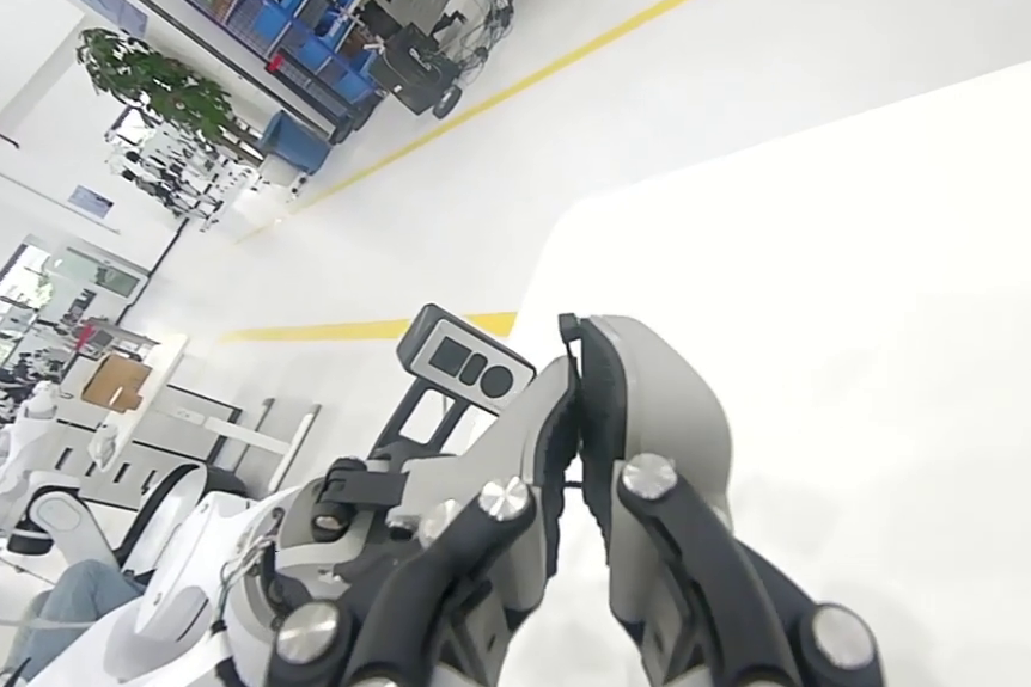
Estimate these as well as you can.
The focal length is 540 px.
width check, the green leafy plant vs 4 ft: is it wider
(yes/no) no
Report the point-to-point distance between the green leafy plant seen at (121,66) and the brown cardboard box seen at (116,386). 12 ft
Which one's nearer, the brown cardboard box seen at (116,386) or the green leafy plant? the brown cardboard box
